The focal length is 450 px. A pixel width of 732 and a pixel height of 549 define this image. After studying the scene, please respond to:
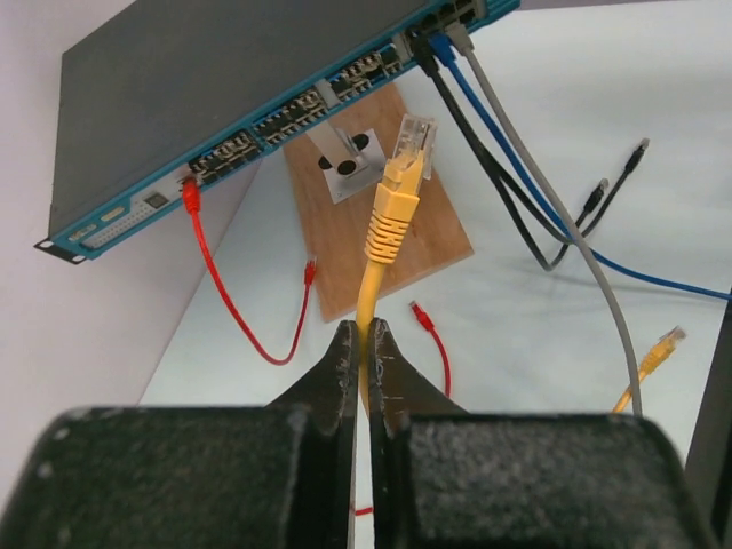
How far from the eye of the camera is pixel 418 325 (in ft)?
1.842

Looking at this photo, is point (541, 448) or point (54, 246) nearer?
point (541, 448)

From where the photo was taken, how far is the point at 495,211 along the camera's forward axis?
0.574 meters

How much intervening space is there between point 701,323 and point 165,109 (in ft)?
1.803

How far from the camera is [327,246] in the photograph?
655mm

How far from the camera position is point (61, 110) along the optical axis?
0.478 m

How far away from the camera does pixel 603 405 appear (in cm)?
44.4

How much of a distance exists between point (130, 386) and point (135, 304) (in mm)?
134

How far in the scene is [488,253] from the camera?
21.91 inches

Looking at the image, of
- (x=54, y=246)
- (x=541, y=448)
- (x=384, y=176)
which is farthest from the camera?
(x=54, y=246)

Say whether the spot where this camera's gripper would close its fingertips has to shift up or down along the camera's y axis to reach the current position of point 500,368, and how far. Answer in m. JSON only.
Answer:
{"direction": "down", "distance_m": 0.084}

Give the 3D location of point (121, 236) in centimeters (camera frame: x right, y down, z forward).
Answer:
(-23.5, -3.9, 42.0)

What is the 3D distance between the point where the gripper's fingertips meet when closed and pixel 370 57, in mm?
259

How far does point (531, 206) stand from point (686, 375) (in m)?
0.243

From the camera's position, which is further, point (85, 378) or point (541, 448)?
point (85, 378)

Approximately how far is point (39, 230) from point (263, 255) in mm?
294

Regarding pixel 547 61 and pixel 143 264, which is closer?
pixel 547 61

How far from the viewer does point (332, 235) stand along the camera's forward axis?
0.660 metres

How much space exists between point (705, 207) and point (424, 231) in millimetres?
311

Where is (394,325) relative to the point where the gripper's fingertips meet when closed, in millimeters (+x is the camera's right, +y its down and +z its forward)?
(33, 43, 427)

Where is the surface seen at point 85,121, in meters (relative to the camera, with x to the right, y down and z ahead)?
(-0.289, -0.158, 0.449)

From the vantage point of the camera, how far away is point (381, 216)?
0.127 m

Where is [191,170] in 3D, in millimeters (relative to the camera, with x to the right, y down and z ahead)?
(-149, -90, 373)

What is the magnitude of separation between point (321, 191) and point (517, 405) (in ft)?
1.387

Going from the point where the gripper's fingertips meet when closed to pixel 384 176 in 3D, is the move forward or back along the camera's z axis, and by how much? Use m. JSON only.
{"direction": "back", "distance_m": 0.022}

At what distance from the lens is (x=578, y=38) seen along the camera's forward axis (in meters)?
0.618

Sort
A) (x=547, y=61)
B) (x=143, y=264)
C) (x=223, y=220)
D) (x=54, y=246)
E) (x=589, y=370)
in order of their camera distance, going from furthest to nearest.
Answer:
(x=223, y=220), (x=143, y=264), (x=547, y=61), (x=589, y=370), (x=54, y=246)
